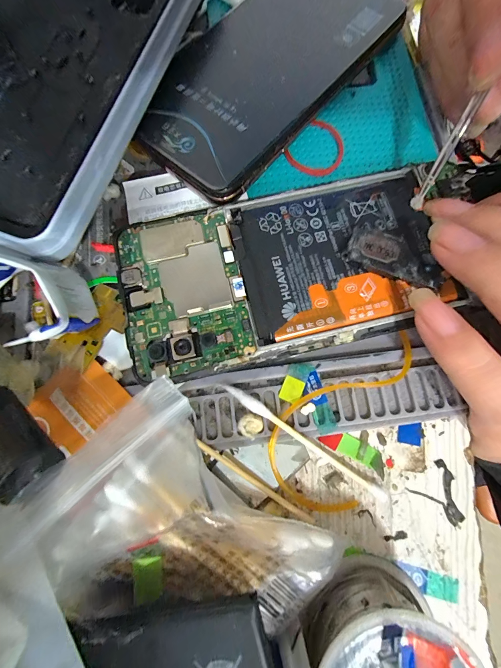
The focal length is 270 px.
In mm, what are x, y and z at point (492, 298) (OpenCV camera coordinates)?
(81, -12, 90)

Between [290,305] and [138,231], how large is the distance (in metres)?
0.07

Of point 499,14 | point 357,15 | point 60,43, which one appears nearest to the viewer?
point 499,14

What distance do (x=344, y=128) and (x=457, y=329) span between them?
0.393ft

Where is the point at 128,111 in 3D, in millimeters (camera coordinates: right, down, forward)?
(-53, -97, 117)

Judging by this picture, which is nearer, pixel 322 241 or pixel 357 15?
pixel 322 241

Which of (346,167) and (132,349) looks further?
(346,167)

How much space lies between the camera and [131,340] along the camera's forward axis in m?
0.11

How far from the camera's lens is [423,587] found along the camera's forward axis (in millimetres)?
107

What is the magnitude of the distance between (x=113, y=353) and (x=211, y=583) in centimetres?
8.9

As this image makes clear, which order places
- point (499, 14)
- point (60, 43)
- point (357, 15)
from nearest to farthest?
point (499, 14), point (60, 43), point (357, 15)

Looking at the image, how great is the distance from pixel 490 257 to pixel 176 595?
144 mm

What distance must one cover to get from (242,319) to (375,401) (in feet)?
0.22

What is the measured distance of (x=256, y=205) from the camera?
121mm

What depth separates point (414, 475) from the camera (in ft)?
0.38

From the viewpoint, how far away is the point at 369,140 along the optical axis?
5.50 inches

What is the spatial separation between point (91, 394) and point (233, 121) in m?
0.14

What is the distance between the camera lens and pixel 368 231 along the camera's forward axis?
0.372 ft

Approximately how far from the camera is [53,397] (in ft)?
0.37

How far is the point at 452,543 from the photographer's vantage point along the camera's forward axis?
0.11 m

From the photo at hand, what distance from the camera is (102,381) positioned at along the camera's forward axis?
0.374 feet

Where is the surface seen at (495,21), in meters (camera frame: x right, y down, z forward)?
(0.087, -0.110, 0.095)
